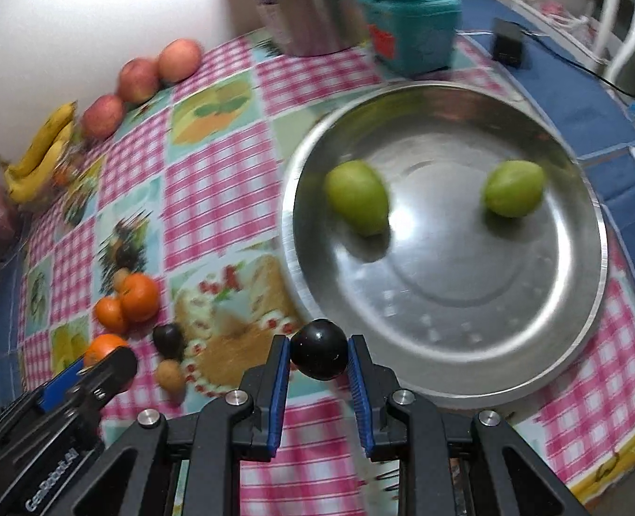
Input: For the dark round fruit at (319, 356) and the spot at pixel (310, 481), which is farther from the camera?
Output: spot at pixel (310, 481)
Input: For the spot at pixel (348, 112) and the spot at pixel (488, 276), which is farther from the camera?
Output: spot at pixel (348, 112)
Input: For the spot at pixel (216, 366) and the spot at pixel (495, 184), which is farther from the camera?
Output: spot at pixel (216, 366)
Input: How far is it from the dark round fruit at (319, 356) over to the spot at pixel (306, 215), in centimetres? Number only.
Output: 10.3
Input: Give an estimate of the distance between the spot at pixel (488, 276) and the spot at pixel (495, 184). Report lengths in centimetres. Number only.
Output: 6.2
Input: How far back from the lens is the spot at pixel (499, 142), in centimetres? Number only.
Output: 18.9
